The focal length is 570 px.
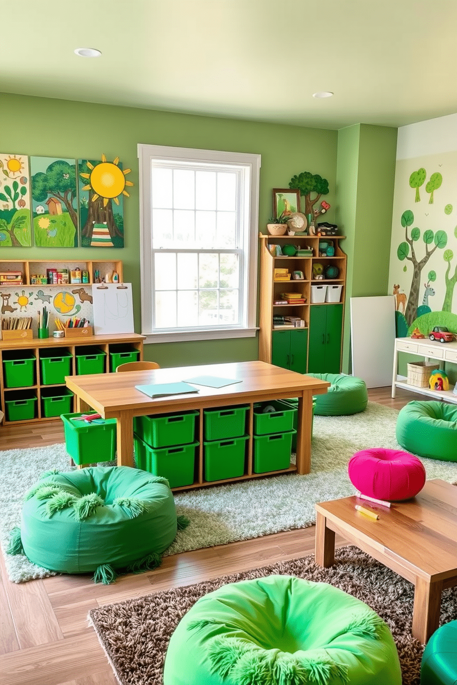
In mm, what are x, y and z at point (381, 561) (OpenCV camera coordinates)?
(619, 888, 2320)

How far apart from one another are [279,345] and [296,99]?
250 cm

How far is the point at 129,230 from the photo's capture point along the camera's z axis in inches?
222

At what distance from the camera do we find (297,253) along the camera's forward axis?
250 inches

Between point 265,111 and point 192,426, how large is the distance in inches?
141

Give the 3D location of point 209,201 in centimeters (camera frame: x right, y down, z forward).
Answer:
(-20, -149, 604)

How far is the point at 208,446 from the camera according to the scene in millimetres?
3586

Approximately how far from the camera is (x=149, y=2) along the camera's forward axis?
3.20 meters

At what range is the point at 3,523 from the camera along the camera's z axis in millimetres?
3100

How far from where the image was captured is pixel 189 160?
5.79 metres

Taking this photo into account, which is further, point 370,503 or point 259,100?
point 259,100

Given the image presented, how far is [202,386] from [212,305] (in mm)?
2617

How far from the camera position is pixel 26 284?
514cm

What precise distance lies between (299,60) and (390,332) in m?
3.42

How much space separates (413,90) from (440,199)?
4.48ft

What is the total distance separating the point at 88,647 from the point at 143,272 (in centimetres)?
406

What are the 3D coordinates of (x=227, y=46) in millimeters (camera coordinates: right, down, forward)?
(-8, -2009, 3889)

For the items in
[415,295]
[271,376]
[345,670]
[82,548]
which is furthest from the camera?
[415,295]

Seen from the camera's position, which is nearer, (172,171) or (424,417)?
(424,417)

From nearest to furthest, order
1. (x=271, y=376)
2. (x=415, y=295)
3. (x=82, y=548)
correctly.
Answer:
(x=82, y=548)
(x=271, y=376)
(x=415, y=295)

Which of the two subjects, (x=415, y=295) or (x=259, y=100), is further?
(x=415, y=295)

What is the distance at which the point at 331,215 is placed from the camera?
6.70 meters

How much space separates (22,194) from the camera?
16.9 ft
